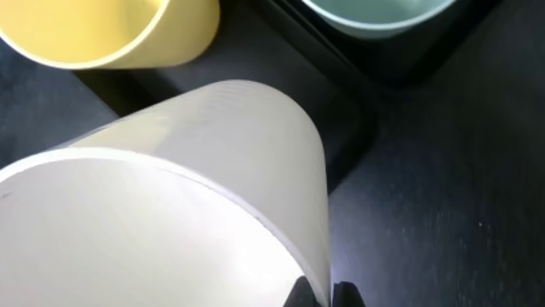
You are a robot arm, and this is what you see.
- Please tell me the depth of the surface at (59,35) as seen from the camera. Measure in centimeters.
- The surface at (59,35) lies at roughly 17.8 centimeters from the camera.
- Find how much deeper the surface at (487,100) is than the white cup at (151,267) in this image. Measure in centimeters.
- Taking the white cup at (151,267) as the reference, the surface at (487,100) is farther away by 8.4 centimeters.
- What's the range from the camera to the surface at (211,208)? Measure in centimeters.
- The camera sees the surface at (211,208) at a depth of 14.3 centimeters.
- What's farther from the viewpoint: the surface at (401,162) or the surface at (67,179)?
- Of the surface at (401,162) and the surface at (67,179), the one sitting further away is the surface at (401,162).
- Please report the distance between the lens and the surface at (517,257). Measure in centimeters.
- The z-distance from the camera to the surface at (517,257) is 21.6 centimeters.
